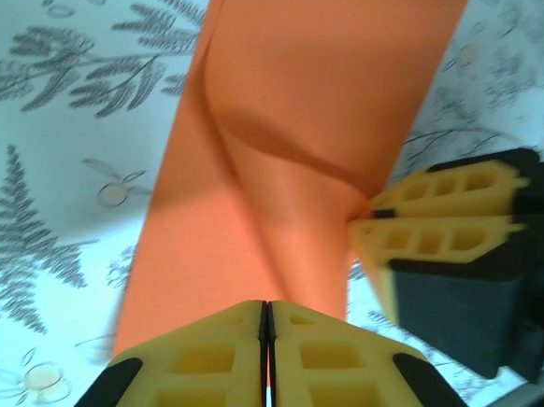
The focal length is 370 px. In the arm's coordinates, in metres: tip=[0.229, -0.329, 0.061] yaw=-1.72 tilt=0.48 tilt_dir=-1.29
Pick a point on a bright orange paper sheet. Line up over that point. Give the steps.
Bright orange paper sheet: pixel (319, 54)
Going straight down, the gripper lands at: (211, 247)
Offset right in the image ≈ 0.044 m
Offset up in the image ≈ 0.068 m
Image right, in the arm's axes = (cos(yaw), sin(yaw)) = (cos(-1.72), sin(-1.72)) = (-0.149, -0.989)
Image up, in the arm's axes = (-sin(yaw), cos(yaw)) = (0.989, -0.149)
Move = offset right * image right + offset up * image up = 0.044 * (-0.149, -0.989) + 0.068 * (0.989, -0.149) = (0.061, -0.054) m
New position = tip + move = (0.229, -0.329) + (0.061, -0.054) = (0.290, -0.383) m
Distance to move = sqrt(0.061^2 + (-0.054)^2) = 0.081 m
Lined up already (within 0.02 m)? 0.081 >= 0.02, so no
